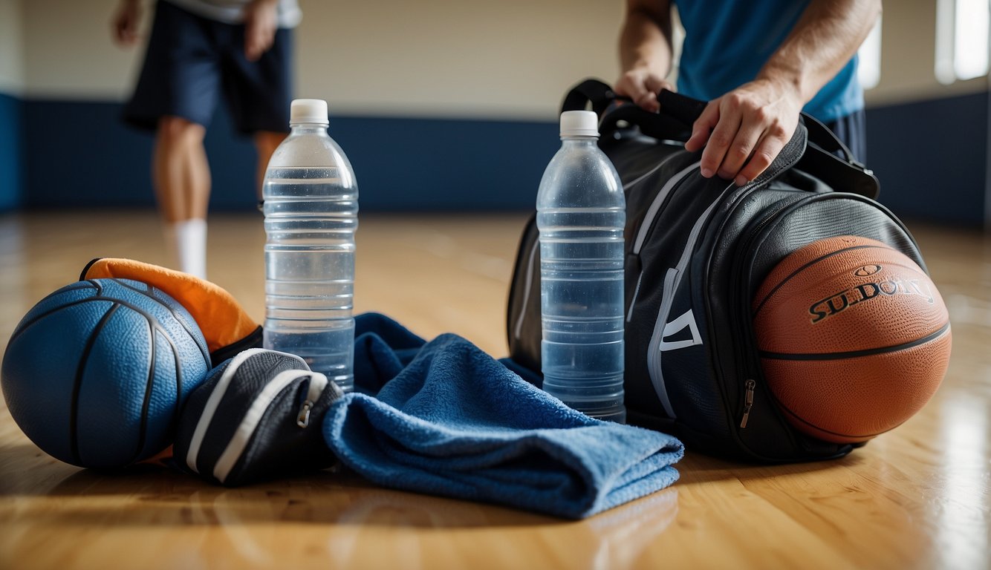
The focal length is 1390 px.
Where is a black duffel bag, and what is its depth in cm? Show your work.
Pixel: (706, 270)
Edges: (689, 448), (703, 104)
Size in pixels = sqrt((703 - 689)**2 + (448 - 104)**2) = 344 px
Real size ~ 39.8 cm
Depth = focal length * real size / size in pixels = 1390 * 39.8 / 344 = 160.8 cm
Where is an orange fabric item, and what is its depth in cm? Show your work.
Pixel: (189, 295)
Edges: (94, 260), (258, 335)
Size in pixels = sqrt((258 - 94)**2 + (335 - 260)**2) = 180 px
Real size ~ 21.0 cm
Depth = focal length * real size / size in pixels = 1390 * 21.0 / 180 = 162.2 cm
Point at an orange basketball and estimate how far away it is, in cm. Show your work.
Pixel: (851, 337)
Edges: (827, 240), (873, 436)
Size in pixels = sqrt((873 - 827)**2 + (436 - 240)**2) = 201 px
Real size ~ 22.1 cm
Depth = focal length * real size / size in pixels = 1390 * 22.1 / 201 = 152.8 cm
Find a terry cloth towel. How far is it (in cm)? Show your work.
Pixel: (483, 430)
Edges: (347, 394), (671, 483)
Size in pixels = sqrt((671 - 347)**2 + (483 - 394)**2) = 336 px
Real size ~ 36.1 cm
Depth = focal length * real size / size in pixels = 1390 * 36.1 / 336 = 149.3 cm
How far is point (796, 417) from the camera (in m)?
1.55
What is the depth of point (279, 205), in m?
1.82
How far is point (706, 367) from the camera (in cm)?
153.1
